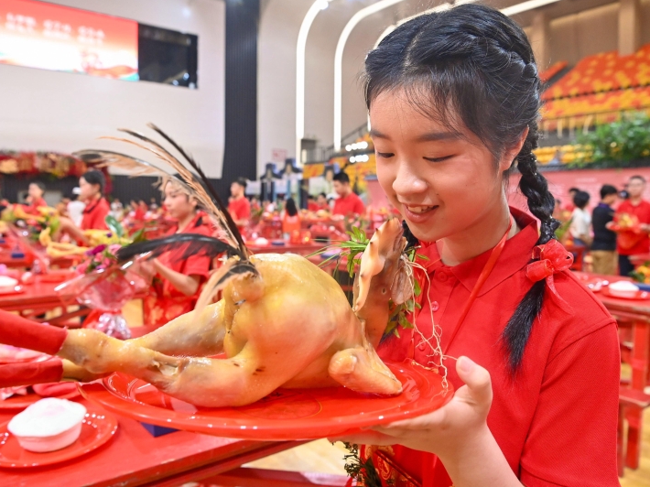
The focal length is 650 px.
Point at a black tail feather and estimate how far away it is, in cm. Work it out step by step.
Position in the image: (206, 186)
Edge pixels: (152, 123), (246, 254)
Apparent size = √((246 - 152)² + (254 - 123)²) = 161 px
True size ≈ 15.5 cm
Depth = focal length · true size / apparent size = 650 · 15.5 / 161 = 62.6 cm
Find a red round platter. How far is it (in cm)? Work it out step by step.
Position in the image: (276, 406)
Edge pixels: (86, 398), (451, 395)
Apparent size = √((451 - 86)² + (398 - 395)²) = 365 px
True size ≈ 34.5 cm
Depth = focal length · true size / apparent size = 650 · 34.5 / 365 = 61.4 cm
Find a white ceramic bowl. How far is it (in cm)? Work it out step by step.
Position in the image: (48, 425)
Edge pixels: (11, 433), (86, 412)
Apparent size = √((86 - 11)² + (433 - 412)²) = 78 px
True size ≈ 10.7 cm
Depth = focal length · true size / apparent size = 650 · 10.7 / 78 = 89.2 cm
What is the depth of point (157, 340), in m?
0.70
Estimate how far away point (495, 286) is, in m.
0.80
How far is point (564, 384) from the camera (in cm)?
71.3
